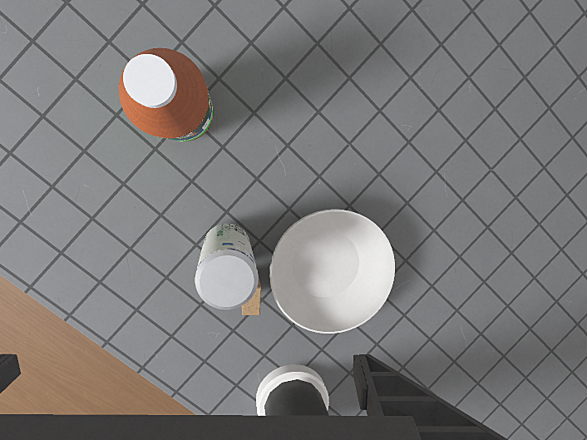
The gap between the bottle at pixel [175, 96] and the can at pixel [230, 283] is 3.8 in.
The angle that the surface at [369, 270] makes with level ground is 32°.
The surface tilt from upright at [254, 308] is 89°.
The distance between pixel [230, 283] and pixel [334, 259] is 7.1 in.
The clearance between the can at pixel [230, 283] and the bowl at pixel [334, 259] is 0.9 in.
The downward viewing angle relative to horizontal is 77°.
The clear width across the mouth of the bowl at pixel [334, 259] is 5.5 in.
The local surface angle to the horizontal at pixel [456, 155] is 0°.
